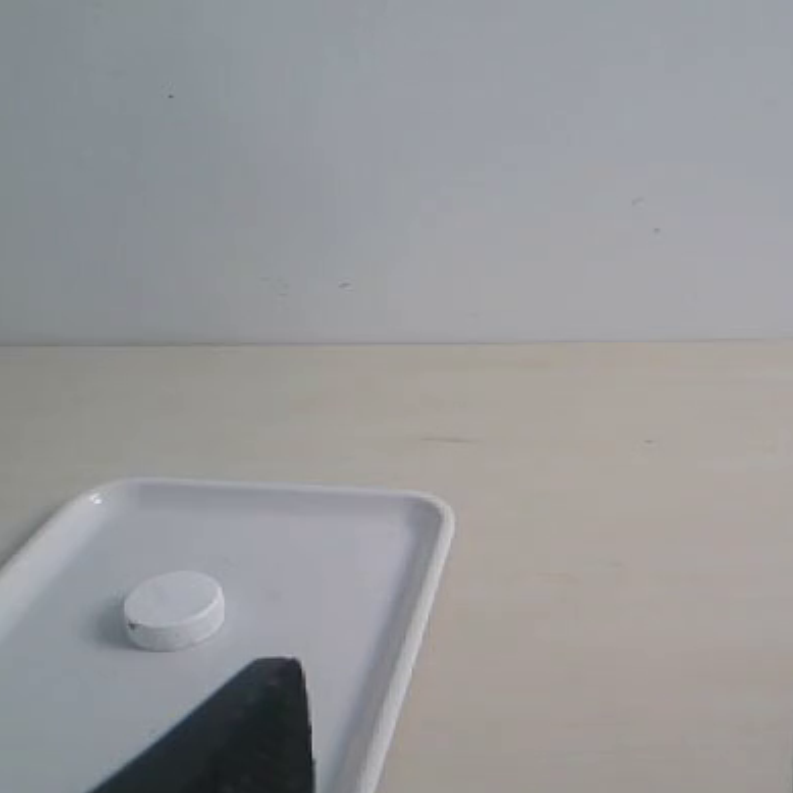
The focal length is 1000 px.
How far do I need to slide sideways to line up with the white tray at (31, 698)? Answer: Left: 7.9 inches.
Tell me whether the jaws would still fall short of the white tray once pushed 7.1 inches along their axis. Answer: Yes.
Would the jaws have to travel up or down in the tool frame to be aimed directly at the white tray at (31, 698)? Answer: Down.
